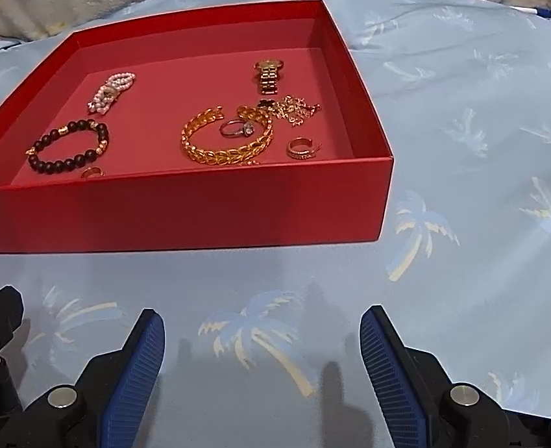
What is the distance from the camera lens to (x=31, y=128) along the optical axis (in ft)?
0.862

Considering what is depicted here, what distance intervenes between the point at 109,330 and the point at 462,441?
0.479 ft

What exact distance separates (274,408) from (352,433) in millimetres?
30

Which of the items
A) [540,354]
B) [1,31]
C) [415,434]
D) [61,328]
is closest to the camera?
[415,434]

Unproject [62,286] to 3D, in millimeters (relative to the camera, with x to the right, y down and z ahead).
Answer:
(-105, 31, 178)

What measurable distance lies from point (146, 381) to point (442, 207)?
0.555 feet

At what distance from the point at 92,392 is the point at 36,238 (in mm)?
139

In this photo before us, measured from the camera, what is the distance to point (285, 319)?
0.534ft

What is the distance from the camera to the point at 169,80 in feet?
1.051

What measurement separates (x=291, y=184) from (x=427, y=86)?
18.7 centimetres

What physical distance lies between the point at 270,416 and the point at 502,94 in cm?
29.1

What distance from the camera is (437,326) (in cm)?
15.4

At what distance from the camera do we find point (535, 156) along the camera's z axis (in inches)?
9.09

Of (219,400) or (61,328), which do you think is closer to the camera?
(219,400)

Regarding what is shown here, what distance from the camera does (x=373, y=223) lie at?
180 mm

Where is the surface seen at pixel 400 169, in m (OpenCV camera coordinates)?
(0.073, -0.031, 0.225)

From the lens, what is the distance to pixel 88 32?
0.322 metres

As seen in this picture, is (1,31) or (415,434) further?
(1,31)

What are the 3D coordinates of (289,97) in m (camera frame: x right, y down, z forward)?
(0.010, -0.091, 0.281)

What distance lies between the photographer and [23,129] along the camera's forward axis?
252 millimetres

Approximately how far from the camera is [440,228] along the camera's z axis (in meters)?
0.192

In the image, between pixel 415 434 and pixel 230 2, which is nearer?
pixel 415 434

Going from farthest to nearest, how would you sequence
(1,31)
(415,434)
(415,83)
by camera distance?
(1,31), (415,83), (415,434)
